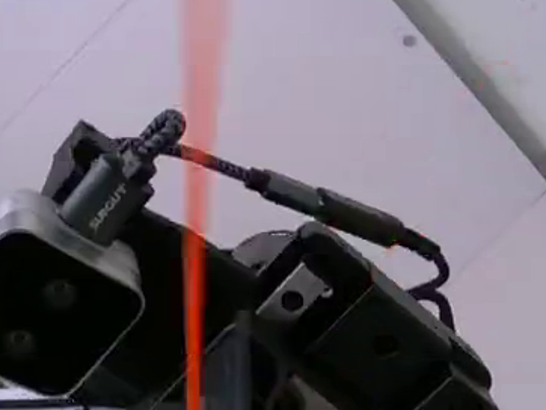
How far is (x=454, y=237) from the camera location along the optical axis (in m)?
0.904

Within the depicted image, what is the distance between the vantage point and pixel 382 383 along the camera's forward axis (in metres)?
0.152

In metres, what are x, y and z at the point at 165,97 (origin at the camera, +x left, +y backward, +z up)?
(0.146, -0.792, 0.146)

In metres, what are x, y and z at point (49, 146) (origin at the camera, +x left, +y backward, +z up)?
(0.303, -0.772, 0.079)

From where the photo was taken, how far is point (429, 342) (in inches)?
5.92

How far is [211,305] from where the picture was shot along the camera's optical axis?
0.548 ft

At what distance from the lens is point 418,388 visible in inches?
5.94

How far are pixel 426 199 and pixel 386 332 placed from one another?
76.2 cm

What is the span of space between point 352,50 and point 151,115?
0.946 ft

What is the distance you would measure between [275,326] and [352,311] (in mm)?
21

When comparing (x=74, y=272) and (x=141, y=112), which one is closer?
(x=74, y=272)

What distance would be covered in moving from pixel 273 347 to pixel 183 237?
3.9 cm

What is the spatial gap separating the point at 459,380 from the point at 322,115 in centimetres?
71.2

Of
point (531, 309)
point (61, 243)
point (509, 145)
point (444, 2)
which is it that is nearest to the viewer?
point (61, 243)

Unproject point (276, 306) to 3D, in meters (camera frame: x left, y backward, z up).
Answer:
(-0.001, -0.157, -0.027)

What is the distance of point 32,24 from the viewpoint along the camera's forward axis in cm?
74.4

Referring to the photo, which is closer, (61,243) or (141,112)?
(61,243)

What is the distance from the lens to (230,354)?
0.137 m

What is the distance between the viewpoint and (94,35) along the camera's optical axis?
0.762 metres

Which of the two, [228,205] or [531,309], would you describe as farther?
[228,205]

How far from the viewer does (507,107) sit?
88.2 centimetres

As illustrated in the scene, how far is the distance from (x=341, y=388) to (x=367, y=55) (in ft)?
2.428

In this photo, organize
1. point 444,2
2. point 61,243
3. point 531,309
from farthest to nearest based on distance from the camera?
point 444,2
point 531,309
point 61,243
